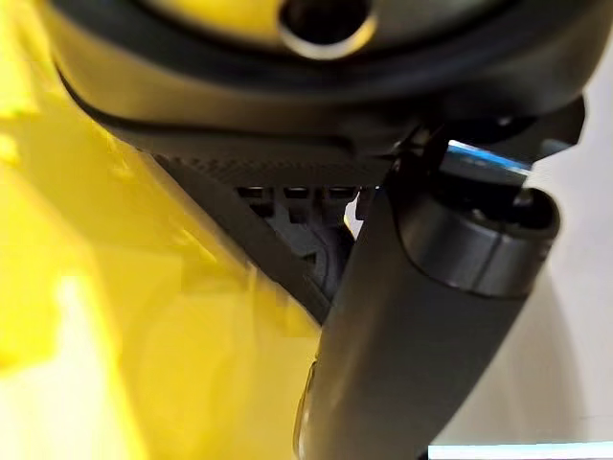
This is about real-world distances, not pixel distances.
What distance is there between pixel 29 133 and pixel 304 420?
142mm

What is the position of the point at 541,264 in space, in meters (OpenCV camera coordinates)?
(0.035, 0.004, 0.047)

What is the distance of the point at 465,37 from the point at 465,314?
41 mm

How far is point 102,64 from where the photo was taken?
44mm

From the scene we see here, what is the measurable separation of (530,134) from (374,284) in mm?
37

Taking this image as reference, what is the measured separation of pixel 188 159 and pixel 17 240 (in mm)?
83

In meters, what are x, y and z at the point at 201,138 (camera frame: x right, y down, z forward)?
(-0.024, -0.021, 0.057)

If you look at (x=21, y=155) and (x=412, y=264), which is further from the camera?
(x=21, y=155)

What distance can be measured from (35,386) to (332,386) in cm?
9.6

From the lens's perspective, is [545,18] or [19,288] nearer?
[545,18]

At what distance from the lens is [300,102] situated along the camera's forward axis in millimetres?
47

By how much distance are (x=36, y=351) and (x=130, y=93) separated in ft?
0.31

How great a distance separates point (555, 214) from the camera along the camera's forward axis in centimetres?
4.9

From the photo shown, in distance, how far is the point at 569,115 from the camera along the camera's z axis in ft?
0.17

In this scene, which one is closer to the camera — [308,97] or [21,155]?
[308,97]

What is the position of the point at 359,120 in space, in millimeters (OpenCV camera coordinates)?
(7, -21, 50)

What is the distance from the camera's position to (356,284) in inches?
2.30

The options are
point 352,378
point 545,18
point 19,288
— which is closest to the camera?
point 545,18

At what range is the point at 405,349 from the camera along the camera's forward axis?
5.4cm

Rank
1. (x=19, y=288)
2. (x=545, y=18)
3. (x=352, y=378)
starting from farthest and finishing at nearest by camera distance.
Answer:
(x=19, y=288)
(x=352, y=378)
(x=545, y=18)

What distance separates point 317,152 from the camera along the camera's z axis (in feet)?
0.20

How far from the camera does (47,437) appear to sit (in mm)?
88

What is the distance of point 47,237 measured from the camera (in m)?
0.10
